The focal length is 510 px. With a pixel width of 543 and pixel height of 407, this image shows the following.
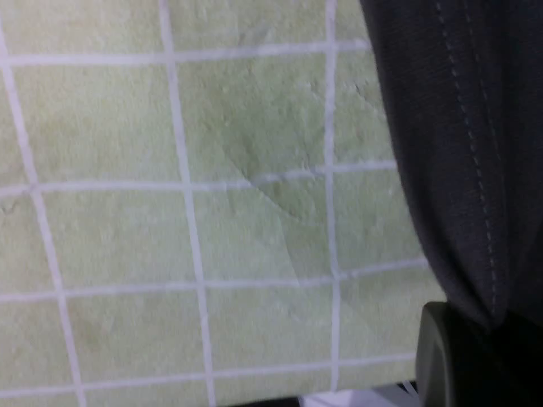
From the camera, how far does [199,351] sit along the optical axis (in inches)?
7.58

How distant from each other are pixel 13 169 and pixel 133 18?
6.0 centimetres

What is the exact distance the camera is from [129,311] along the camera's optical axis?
183 millimetres

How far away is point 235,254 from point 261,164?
1.34 inches

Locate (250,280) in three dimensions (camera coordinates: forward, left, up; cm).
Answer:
(18.3, 0.7, -2.8)

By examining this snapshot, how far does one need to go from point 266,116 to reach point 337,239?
0.051 metres

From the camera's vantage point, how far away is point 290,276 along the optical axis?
18.4cm

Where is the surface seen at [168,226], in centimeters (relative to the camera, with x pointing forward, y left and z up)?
(17.1, 3.5, -0.8)

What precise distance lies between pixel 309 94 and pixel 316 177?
2.7 centimetres

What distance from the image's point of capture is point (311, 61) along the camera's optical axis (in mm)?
155

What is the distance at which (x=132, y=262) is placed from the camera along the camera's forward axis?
0.176m

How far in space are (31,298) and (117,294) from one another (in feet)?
0.093

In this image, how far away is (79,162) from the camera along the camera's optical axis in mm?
160

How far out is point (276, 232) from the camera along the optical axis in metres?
0.176

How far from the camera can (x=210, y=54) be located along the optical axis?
15.1cm

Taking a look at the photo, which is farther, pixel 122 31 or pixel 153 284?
pixel 153 284

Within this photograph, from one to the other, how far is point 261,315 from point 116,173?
0.073m

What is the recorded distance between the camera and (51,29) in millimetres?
144

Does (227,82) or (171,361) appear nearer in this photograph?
(227,82)

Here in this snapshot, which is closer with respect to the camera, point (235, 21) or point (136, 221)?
point (235, 21)

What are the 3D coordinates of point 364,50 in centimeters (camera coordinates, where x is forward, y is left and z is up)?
(15.5, -2.8, 4.6)
